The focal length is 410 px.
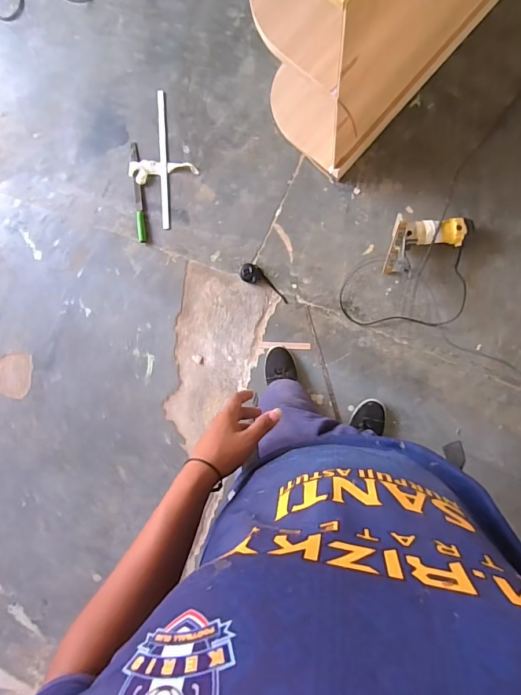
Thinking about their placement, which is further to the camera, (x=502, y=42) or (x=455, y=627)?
(x=502, y=42)

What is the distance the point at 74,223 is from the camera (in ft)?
5.085

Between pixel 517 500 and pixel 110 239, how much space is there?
161.3 centimetres

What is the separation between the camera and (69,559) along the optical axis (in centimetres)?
137.8

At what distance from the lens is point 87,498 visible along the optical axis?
1415 millimetres

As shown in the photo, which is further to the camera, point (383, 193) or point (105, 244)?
point (105, 244)

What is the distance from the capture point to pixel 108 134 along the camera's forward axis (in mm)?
1543

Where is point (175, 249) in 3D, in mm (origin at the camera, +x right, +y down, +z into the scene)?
(-304, -350, 1459)

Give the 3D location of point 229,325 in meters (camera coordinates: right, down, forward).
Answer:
(-0.107, -0.075, 1.409)

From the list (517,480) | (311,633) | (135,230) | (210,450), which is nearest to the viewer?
(311,633)

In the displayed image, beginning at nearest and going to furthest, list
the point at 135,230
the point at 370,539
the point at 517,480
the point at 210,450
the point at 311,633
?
the point at 311,633
the point at 370,539
the point at 210,450
the point at 517,480
the point at 135,230

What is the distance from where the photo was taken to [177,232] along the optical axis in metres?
1.454

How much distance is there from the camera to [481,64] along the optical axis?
1.295 metres

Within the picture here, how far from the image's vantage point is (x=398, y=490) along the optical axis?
1.141 feet

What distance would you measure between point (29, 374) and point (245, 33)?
1.456m

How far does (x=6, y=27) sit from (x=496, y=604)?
234.1 centimetres

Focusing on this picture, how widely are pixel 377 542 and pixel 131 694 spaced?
0.166 meters

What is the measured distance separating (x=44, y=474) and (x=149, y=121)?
4.333ft

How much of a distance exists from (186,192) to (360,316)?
2.467ft

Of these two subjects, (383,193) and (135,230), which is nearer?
(383,193)

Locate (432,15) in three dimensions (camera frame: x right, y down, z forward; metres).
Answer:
(0.435, -0.837, 1.033)

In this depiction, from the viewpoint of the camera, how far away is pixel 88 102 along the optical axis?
155.5 cm

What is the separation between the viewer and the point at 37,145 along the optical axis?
1576 millimetres
